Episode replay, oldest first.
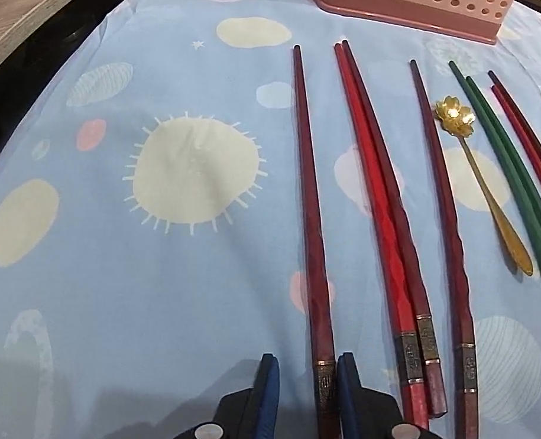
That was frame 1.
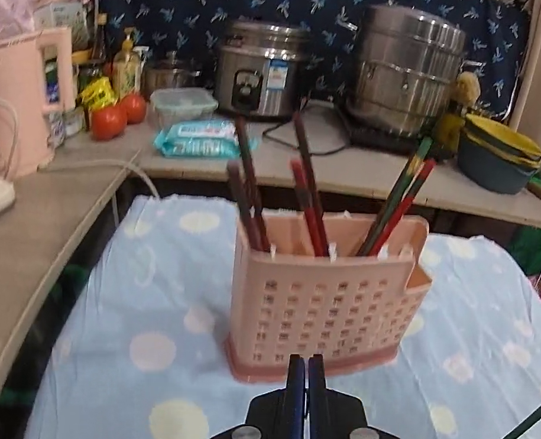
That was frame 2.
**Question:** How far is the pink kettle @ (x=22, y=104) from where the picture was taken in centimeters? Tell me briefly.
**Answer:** I'd say 48.0 cm.

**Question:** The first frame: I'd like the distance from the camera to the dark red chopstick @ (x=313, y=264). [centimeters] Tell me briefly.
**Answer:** Around 14.0 cm.

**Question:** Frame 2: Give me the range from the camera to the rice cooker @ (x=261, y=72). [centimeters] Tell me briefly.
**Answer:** Around 83.9 cm.

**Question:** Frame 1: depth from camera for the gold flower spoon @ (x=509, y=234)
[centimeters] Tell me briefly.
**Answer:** 15.0 cm, roughly.

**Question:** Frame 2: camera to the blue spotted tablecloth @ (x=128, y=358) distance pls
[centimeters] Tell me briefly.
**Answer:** It's roughly 31.8 cm from the lens.

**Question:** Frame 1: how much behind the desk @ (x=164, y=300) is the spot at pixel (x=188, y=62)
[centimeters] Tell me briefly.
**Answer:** Depth difference is 8.4 cm.

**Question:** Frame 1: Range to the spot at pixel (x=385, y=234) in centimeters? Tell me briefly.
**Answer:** Depth: 14.6 cm.

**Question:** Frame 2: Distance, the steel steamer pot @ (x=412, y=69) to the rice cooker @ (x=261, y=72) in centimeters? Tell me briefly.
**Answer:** Estimated: 35.5 cm.

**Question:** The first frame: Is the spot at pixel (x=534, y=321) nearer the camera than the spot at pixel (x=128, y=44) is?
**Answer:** Yes.

